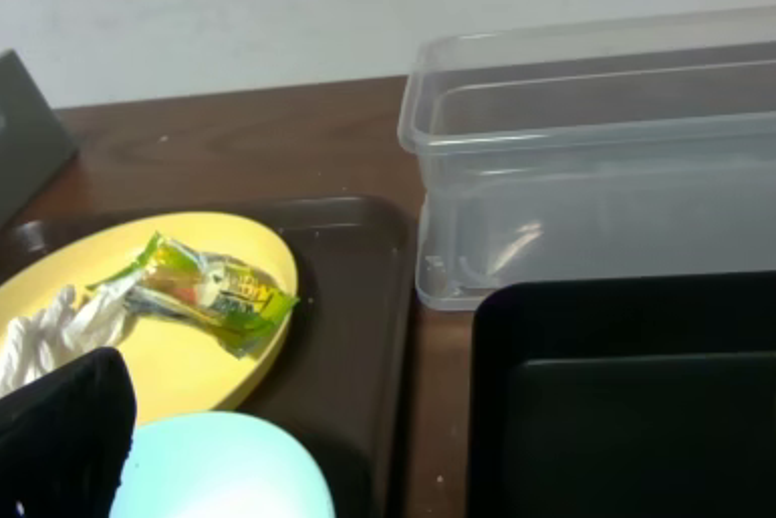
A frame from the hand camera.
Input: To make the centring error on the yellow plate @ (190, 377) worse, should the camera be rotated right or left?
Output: right
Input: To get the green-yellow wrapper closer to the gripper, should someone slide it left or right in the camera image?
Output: right
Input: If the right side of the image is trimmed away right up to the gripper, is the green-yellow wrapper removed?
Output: no
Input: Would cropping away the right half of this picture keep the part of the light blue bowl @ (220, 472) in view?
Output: yes
